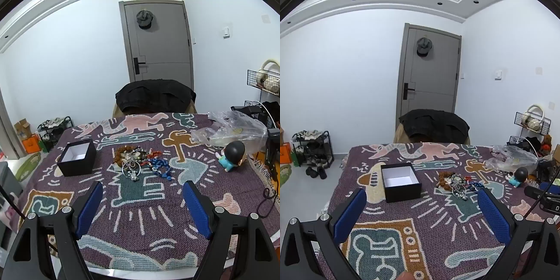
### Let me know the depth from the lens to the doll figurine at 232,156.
about 0.9 ft

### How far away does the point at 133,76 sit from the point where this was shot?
about 5.3 ft

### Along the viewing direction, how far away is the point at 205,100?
about 4.7 ft

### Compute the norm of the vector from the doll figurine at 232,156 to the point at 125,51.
about 5.7 ft

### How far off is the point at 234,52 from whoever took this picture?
about 2.2 ft

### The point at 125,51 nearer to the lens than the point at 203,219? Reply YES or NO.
NO

